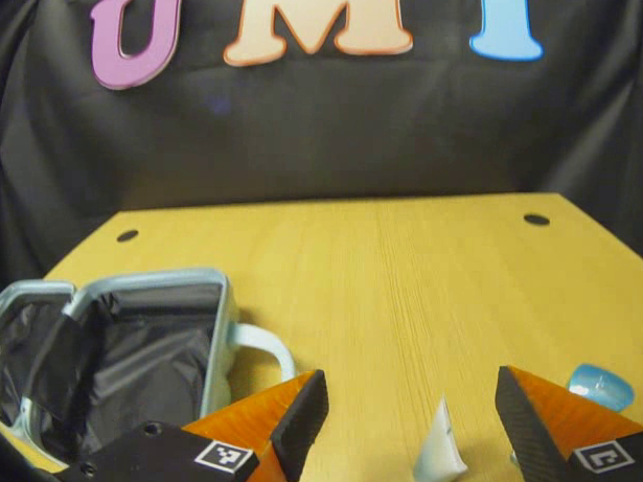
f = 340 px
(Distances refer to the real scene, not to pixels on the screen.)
How far apart, point to point, are point (188, 166) and point (398, 478)? No need to be exact.
Answer:
approx. 704 millimetres
How far apart, point to point, are point (255, 36) and point (405, 265)? No need to be exact.
Answer:
approx. 533 millimetres
How far apart, point to point, are point (189, 276) and point (302, 299)? No need to be exact.
Answer:
approx. 143 millimetres
hey which is further back, point (352, 404) or point (398, 478)
Answer:
point (352, 404)
For this image, determine the depth of point (188, 166). No need to be exact.
Answer:
approx. 677 millimetres
Which is more close to camera, point (255, 36) or point (302, 299)?
Answer:
point (302, 299)
What's the range from the camera to point (189, 276)? No need to be exact.
Answer:
approx. 360 millimetres
distance camera point (405, 265)
No need to be exact.
Answer:
approx. 454 millimetres
